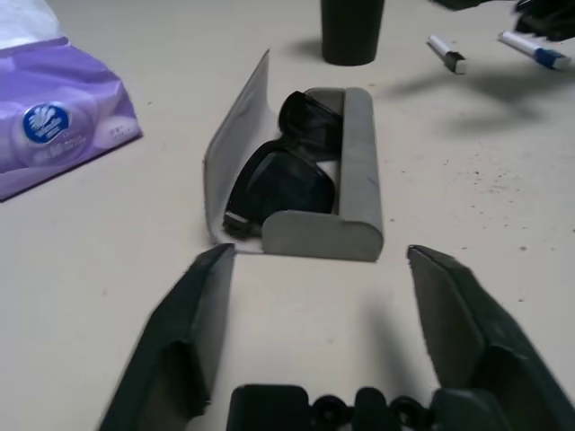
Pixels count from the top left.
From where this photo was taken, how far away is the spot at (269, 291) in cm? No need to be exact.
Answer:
16 centimetres.
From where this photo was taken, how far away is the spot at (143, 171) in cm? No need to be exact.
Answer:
24 centimetres.
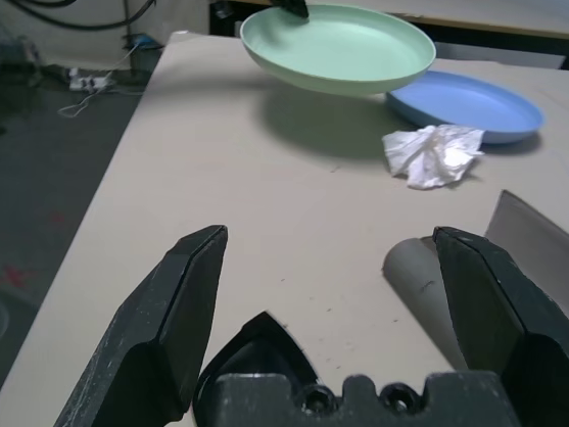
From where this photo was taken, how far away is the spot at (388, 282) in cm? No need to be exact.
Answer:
25 centimetres.
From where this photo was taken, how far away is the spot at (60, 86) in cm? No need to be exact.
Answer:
210 centimetres.
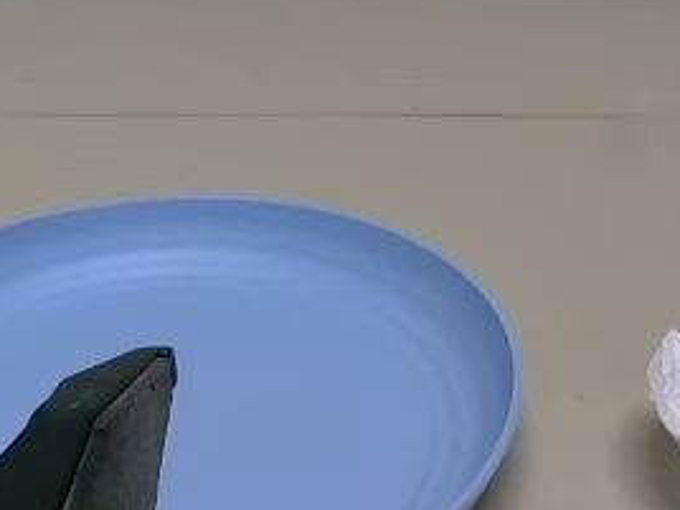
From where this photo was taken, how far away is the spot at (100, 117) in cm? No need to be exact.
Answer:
50 centimetres.
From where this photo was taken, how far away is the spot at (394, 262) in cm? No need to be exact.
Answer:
30 centimetres.
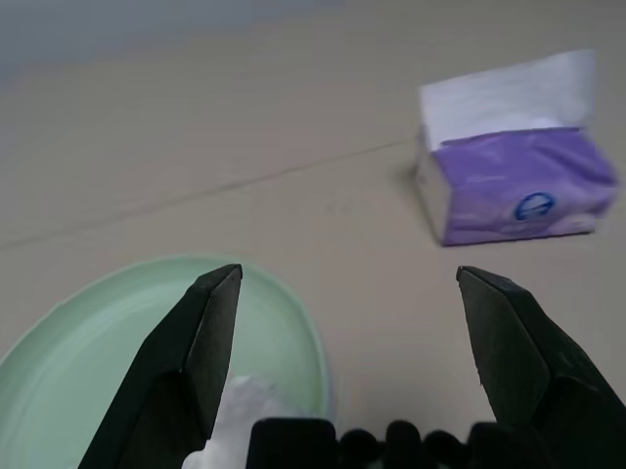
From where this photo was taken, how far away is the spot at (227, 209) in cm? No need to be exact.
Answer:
37 centimetres.
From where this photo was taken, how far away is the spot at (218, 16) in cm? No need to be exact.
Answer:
94 centimetres.
